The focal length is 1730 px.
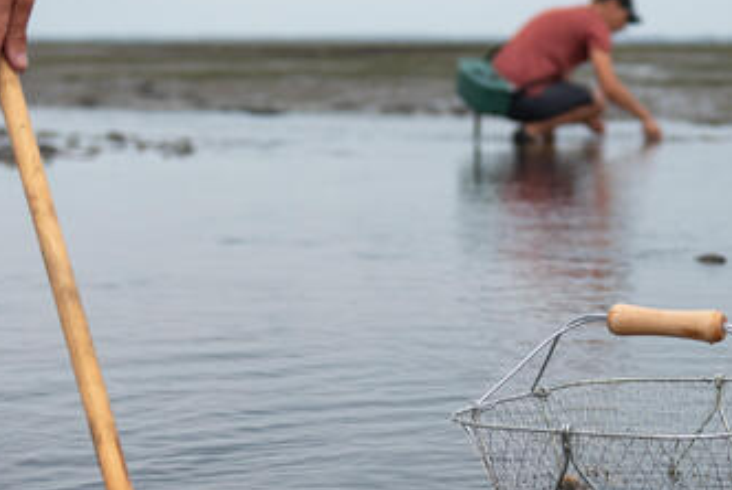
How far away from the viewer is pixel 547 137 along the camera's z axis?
20709mm

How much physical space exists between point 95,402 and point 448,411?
203 cm

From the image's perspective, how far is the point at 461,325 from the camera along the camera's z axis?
7113 mm

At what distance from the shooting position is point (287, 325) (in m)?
7.14

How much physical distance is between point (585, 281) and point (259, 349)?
2.44 meters

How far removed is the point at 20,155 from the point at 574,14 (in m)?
16.5

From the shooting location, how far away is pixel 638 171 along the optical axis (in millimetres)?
16071

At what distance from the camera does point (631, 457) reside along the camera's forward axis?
15.7 feet

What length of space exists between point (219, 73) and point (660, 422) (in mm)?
45528

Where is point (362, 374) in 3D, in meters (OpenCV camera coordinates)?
(-0.01, 0.45, 6.01)

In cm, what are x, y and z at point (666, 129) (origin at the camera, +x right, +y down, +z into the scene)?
(421, -162, 2424)

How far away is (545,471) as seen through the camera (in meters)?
4.34

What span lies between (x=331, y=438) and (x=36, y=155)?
62.8 inches

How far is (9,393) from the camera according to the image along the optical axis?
5.66 metres

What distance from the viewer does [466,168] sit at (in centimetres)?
1680

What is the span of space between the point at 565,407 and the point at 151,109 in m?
27.8

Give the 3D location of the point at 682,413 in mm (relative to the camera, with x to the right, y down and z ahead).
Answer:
(996, 531, 5414)

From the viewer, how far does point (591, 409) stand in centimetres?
534
